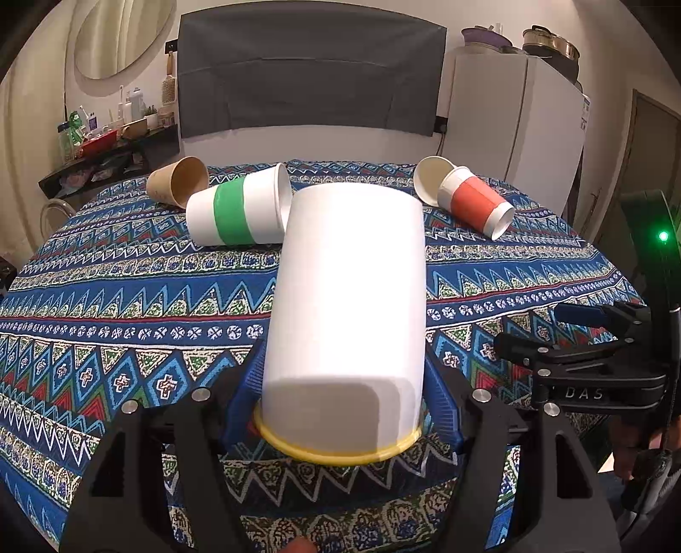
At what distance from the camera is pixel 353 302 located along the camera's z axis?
8.8 cm

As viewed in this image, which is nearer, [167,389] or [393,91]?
[167,389]

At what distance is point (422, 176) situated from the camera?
36.2 cm

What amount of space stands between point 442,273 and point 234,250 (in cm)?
19.4

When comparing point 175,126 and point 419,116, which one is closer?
point 175,126

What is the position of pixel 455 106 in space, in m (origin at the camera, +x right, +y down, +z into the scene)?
(0.556, -0.816, 0.969)

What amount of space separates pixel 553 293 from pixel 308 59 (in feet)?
3.679

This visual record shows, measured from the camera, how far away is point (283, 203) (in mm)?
252

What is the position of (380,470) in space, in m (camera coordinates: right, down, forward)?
(0.020, 0.094, 0.101)

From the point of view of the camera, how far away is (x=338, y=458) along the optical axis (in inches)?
2.83

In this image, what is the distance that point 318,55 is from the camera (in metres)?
0.777

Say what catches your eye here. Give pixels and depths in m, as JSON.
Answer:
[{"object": "table", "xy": [128, 306], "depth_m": 0.163}, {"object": "brown cup", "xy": [179, 181], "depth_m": 0.300}, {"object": "white cup", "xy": [349, 298], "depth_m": 0.088}]

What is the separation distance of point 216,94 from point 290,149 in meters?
0.423

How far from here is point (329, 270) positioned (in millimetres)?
91

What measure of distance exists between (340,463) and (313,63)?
118.7 centimetres

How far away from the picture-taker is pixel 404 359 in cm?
8.5

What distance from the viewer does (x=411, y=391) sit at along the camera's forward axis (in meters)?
0.083

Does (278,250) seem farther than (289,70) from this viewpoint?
No
